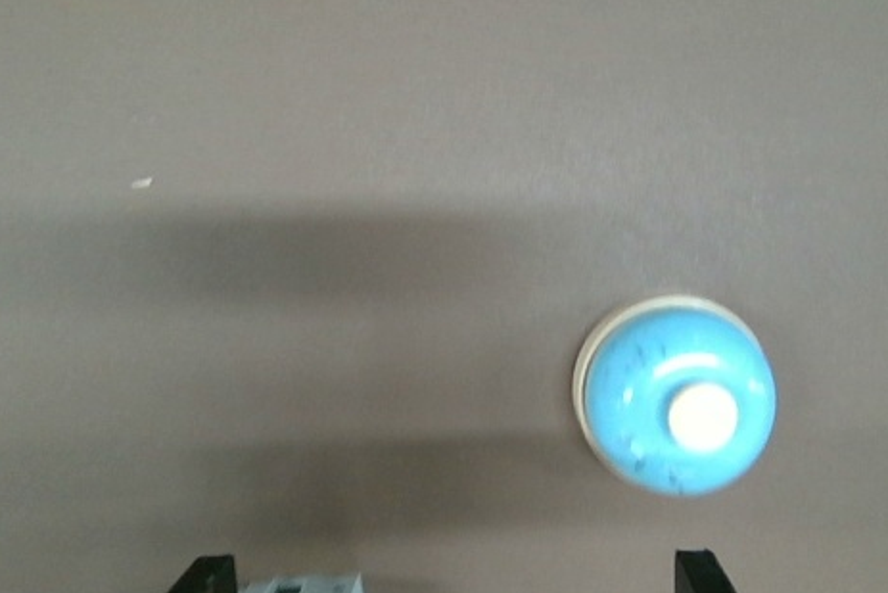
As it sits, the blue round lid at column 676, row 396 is 0.04 m tall.
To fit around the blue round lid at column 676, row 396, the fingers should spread 0.06 m.
